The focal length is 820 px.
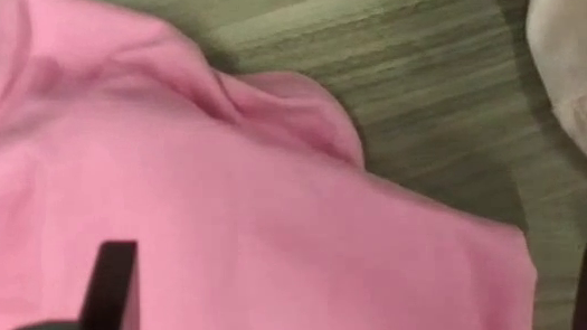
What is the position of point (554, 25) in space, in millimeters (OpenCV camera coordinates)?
(87, -47, 288)

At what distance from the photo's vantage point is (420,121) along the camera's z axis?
0.295 meters

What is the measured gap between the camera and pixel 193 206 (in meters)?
0.239

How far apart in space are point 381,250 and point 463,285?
1.19 inches

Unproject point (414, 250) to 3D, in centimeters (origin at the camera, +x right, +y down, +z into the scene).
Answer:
(3.7, 2.6, 26.1)

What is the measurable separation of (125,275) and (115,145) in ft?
0.325

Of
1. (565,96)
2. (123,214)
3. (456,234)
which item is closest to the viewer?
(123,214)

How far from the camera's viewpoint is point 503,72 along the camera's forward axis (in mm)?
296

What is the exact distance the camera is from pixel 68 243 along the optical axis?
0.238 metres

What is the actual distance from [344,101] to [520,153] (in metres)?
0.064

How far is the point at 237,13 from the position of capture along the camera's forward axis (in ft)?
0.950

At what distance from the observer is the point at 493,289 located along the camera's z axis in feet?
0.883

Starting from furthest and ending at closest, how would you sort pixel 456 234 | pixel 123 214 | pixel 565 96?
pixel 565 96 → pixel 456 234 → pixel 123 214

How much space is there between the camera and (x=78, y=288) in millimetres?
244

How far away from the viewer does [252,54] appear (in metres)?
0.291

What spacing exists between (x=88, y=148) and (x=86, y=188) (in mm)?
12

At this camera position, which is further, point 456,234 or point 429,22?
point 429,22

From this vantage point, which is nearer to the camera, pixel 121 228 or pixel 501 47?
pixel 121 228

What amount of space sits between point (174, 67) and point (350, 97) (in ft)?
0.227

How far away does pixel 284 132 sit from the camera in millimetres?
269

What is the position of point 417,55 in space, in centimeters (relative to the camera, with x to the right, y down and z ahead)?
(4.3, -3.9, 29.4)

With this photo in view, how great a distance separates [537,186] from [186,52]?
13.3 centimetres

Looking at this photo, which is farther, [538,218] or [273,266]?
[538,218]
